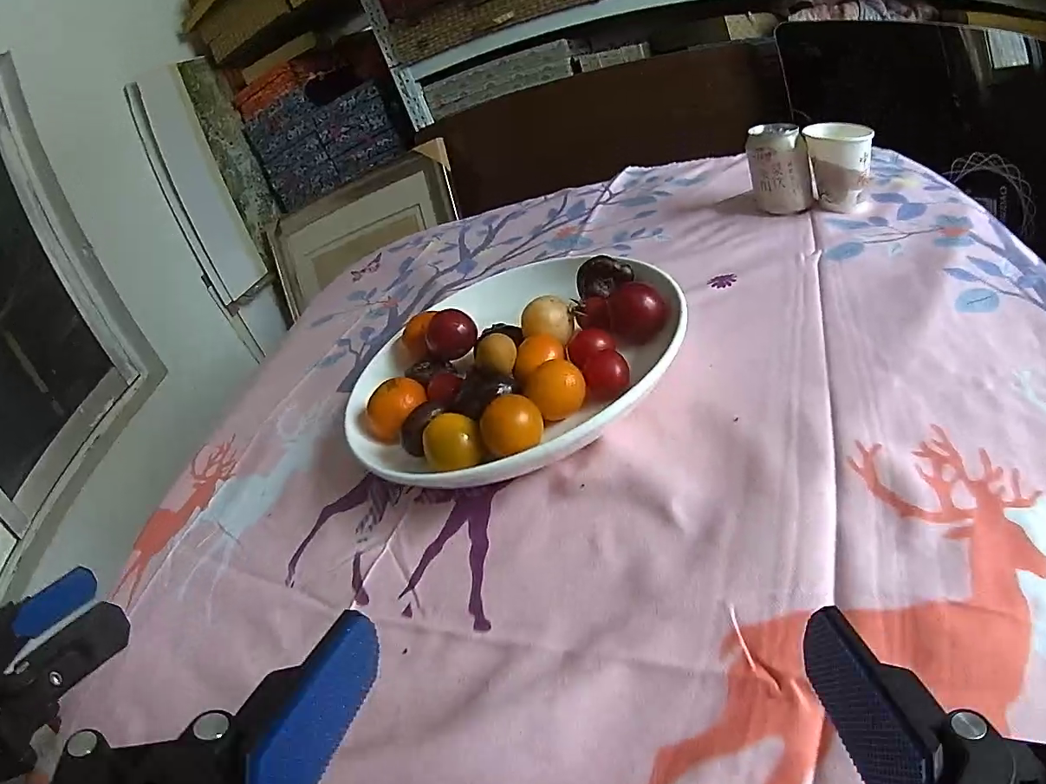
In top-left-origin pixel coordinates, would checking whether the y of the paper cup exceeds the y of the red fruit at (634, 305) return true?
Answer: no
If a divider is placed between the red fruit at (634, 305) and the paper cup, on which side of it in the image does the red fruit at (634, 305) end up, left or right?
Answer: left
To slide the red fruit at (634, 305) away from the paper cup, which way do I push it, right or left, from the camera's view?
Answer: left
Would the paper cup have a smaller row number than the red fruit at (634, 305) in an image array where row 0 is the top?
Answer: yes
